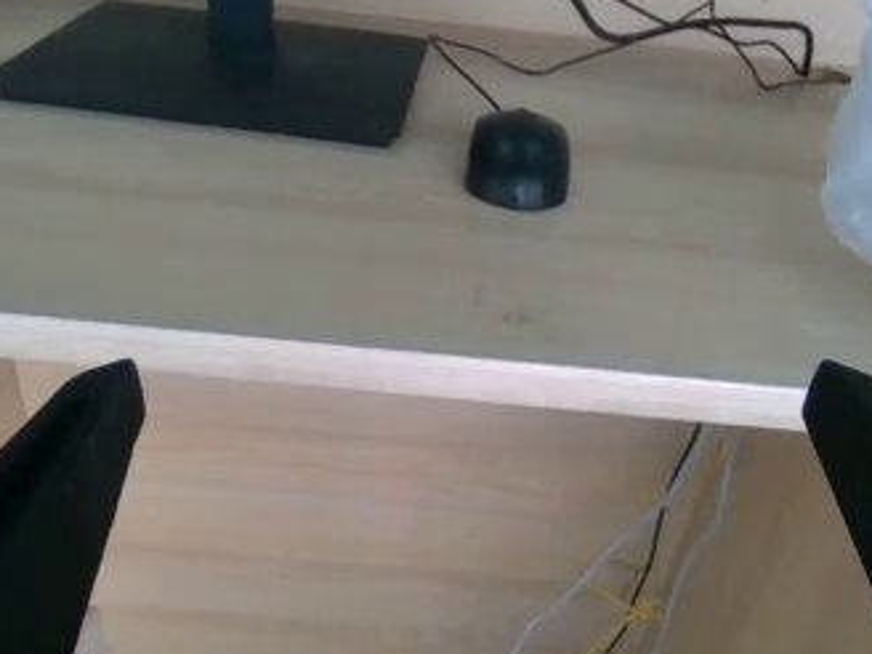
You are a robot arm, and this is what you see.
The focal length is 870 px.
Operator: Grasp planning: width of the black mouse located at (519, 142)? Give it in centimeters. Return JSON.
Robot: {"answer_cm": 5.0}
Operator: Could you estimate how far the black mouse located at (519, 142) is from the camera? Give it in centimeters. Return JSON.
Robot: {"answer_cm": 42.8}
